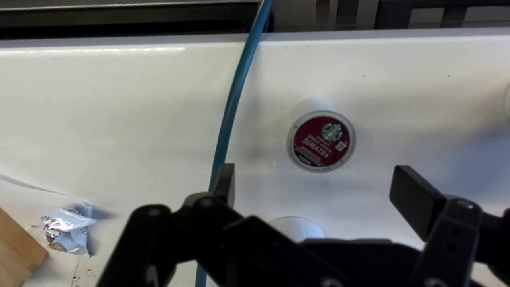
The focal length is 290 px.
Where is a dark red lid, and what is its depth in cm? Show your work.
Pixel: (321, 142)
Opposite edges: (287, 141), (354, 141)
Size in the image = 354 - 287 = 67 px
Real size ~ 4.6 cm
Depth = focal length * real size / size in the image = 290 * 4.6 / 67 = 19.9 cm
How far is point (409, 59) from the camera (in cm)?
21.5
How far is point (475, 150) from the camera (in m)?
0.247
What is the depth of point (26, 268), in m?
0.296
